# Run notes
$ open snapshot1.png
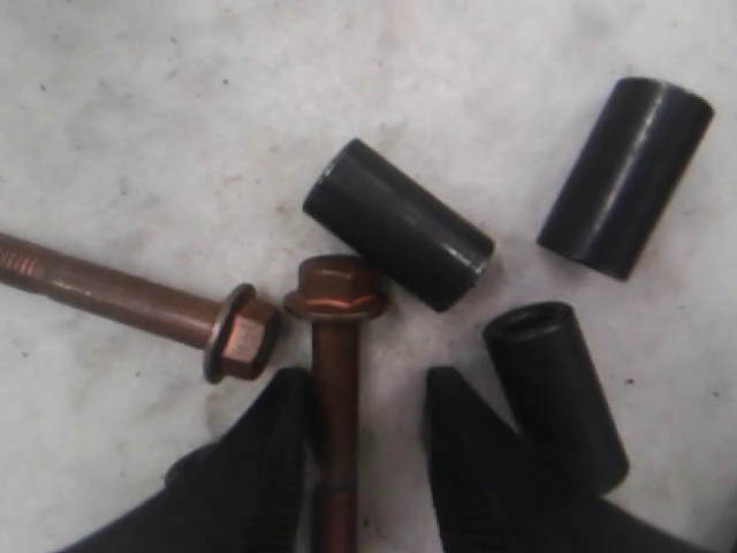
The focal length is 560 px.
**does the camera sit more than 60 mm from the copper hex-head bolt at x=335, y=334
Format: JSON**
{"answer": true}

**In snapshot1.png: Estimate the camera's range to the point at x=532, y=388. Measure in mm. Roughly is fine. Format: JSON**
{"answer_mm": 100}

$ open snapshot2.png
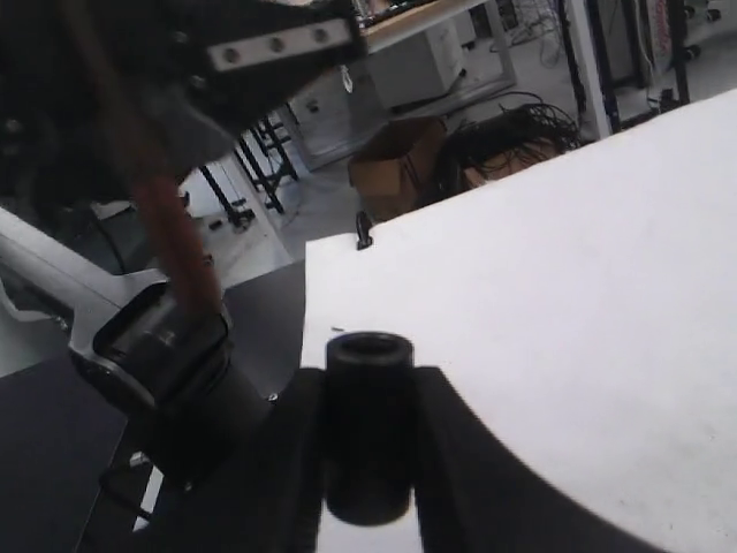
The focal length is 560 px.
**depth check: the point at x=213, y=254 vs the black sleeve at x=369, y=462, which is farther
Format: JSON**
{"answer": "point at x=213, y=254"}

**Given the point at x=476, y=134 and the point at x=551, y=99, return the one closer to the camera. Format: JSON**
{"answer": "point at x=476, y=134"}

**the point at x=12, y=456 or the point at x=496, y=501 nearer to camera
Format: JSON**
{"answer": "point at x=496, y=501"}

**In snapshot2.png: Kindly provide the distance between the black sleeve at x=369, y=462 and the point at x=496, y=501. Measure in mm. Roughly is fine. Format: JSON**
{"answer_mm": 39}

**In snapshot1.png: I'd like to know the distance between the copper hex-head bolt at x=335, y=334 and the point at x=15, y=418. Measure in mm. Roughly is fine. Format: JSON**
{"answer_mm": 74}

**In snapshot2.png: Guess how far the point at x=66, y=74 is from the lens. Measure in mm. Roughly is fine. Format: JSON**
{"answer_mm": 90}

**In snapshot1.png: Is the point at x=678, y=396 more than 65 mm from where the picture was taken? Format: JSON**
{"answer": true}

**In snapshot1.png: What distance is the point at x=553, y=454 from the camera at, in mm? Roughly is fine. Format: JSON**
{"answer_mm": 102}

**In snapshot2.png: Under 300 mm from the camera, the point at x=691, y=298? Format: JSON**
{"answer": false}

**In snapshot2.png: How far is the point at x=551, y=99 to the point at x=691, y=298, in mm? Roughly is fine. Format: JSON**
{"answer_mm": 2312}

